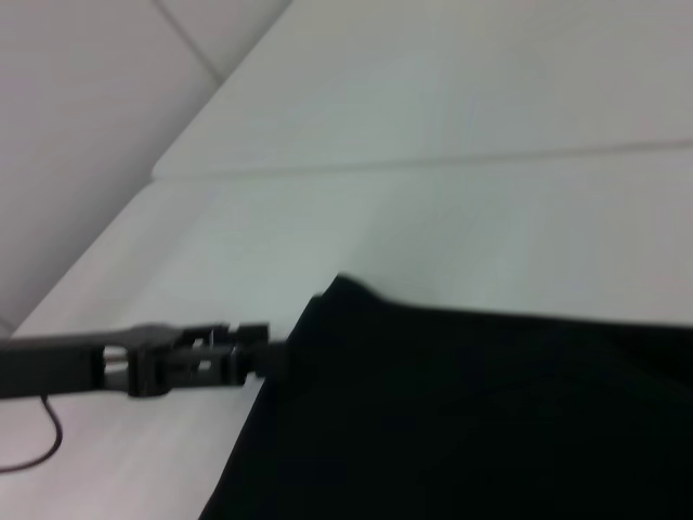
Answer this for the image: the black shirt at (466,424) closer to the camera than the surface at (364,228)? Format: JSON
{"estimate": true}
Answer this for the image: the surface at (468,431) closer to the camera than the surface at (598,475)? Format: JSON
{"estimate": false}
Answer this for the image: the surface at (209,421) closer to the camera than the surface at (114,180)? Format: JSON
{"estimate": true}
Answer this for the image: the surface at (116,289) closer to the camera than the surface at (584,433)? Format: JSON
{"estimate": false}
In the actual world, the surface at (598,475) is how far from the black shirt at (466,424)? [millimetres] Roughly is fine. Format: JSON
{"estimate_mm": 62}
